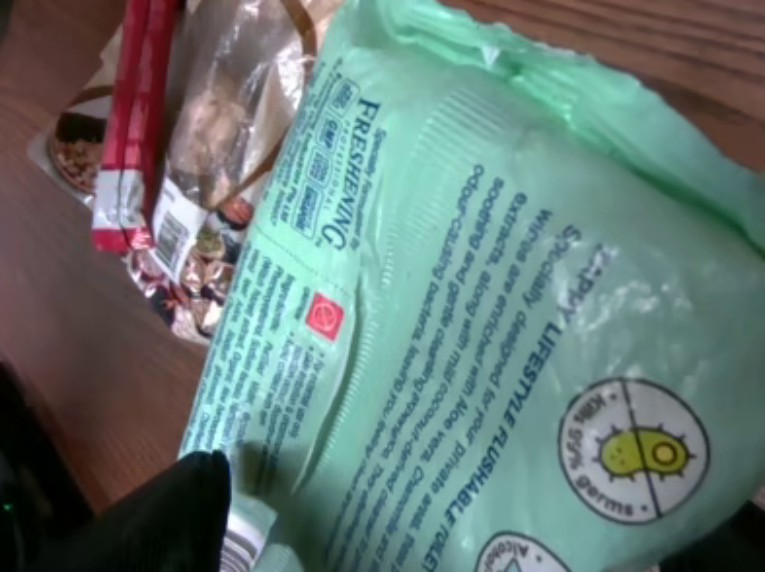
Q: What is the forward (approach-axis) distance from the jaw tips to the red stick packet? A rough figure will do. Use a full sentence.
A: The forward offset of the red stick packet from the gripper's fingertips along the tool axis is 174 mm.
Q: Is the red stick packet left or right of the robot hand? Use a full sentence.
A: The lateral correction needed for the red stick packet is to the left.
